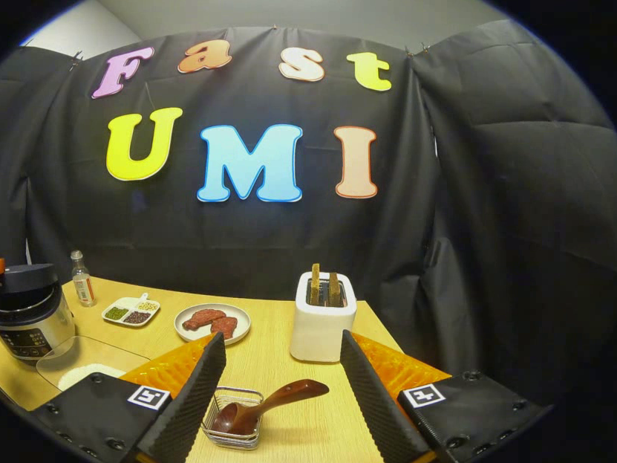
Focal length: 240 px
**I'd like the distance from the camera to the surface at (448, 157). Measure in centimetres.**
I'd say 73.5 centimetres.

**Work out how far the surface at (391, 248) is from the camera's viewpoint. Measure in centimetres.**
The surface at (391, 248) sits about 88.6 centimetres away.

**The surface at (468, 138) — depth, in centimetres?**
Somewhere near 62.2 centimetres.

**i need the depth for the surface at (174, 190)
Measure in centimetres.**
73.1 centimetres, roughly.

